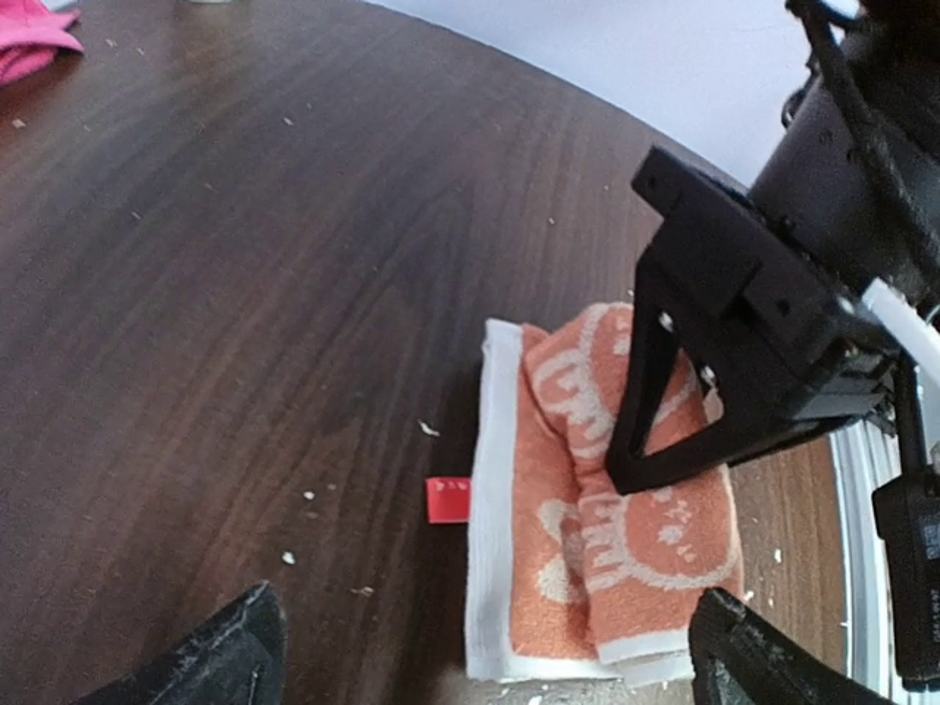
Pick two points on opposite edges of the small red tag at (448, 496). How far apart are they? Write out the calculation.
Physical size ≈ 1.5 cm
Edges: (448, 478), (448, 522)
Size in the image = 522 − 478 = 44 px
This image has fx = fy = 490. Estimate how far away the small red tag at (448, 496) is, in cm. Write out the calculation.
Distance = focal length × physical size ÷ size in the image = 490 × 1.5 ÷ 44 = 16.7 cm
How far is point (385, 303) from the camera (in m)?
0.199
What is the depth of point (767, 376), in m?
0.092
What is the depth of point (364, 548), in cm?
14.5
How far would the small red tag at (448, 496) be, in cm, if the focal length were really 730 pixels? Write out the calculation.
Distance = focal length × physical size ÷ size in the image = 730 × 1.5 ÷ 44 = 24.9 cm
